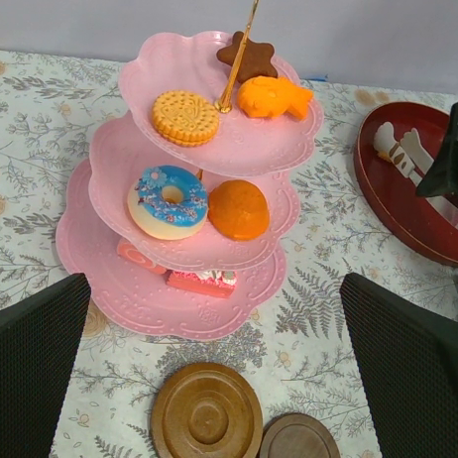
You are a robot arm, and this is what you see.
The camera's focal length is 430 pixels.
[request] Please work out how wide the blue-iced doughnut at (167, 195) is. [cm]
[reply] Somewhere near 6.7 centimeters.
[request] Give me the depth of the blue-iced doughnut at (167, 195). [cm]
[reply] About 36.3 centimeters.
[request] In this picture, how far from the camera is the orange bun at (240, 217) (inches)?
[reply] The depth is 15.1 inches.
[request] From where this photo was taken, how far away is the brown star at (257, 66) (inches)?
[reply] 13.4 inches or so.
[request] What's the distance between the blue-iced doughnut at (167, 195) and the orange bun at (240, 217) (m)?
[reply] That's roughly 0.069 meters.
